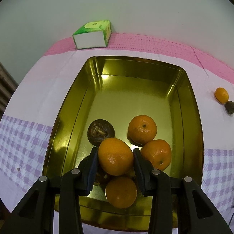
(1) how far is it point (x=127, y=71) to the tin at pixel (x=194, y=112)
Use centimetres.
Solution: 14
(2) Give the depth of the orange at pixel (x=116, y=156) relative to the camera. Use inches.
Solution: 4
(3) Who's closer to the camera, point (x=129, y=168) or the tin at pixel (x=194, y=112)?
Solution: point (x=129, y=168)
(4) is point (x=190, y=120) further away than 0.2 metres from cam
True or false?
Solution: false
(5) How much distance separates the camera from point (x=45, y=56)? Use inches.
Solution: 12
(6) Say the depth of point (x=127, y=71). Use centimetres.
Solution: 20
